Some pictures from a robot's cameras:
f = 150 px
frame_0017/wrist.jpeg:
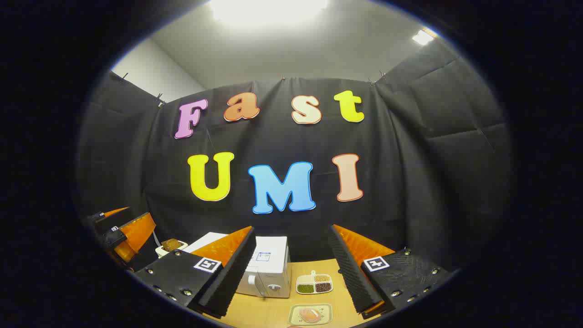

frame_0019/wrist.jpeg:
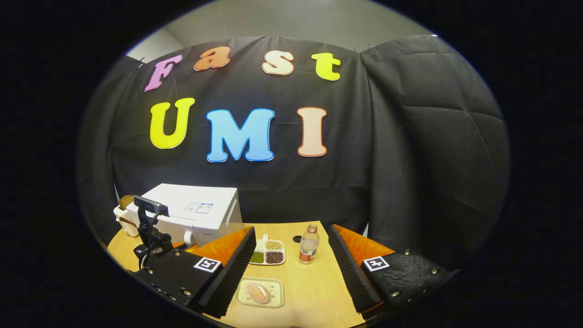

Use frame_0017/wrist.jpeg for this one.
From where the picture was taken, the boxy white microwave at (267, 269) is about 34.3 cm away.
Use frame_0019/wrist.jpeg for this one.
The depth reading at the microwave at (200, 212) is 35.6 cm.
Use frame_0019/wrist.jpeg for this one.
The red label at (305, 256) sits 40.7 cm from the camera.
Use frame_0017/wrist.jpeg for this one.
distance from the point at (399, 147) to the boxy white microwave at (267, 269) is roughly 94.7 cm
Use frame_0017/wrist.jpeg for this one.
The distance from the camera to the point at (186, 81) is 141.1 cm.
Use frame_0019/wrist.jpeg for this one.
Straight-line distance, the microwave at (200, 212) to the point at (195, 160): 39.7 cm.
